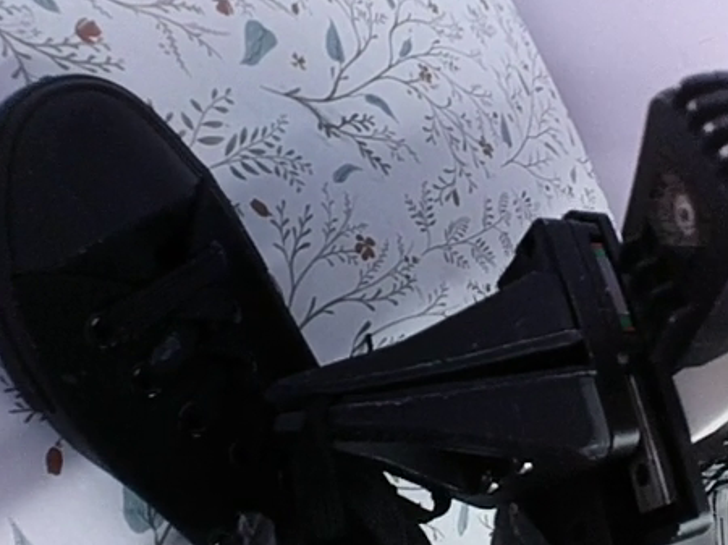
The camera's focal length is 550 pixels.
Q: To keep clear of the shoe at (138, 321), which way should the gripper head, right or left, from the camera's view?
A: Right
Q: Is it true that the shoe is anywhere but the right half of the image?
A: Yes
